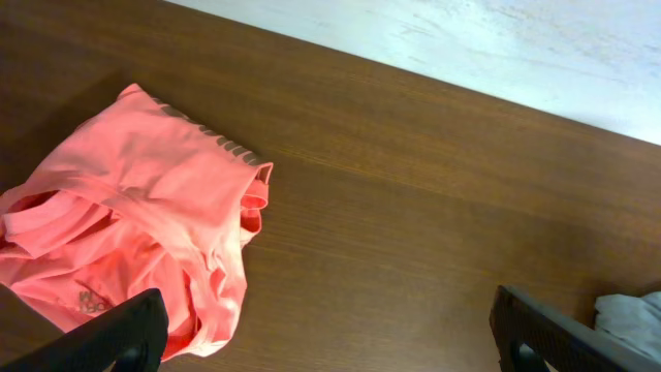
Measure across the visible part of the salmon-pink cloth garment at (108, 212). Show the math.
Actual size ≈ 21.4 cm
Edge pixels: (36, 170), (244, 292)
Size in the image = √((244 − 36)² + (292 − 170)²) = 241 px
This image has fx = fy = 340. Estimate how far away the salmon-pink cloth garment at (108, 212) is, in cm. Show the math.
Distance from the camera = focal length × actual size / size in the image = 340 × 21.4 / 241 = 30.2 cm
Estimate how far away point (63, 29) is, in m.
0.35
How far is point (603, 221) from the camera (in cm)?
45.5
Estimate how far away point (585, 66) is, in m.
0.36
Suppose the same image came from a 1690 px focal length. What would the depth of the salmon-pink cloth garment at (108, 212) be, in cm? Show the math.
Distance from the camera = focal length × actual size / size in the image = 1690 × 21.4 / 241 = 150.1 cm
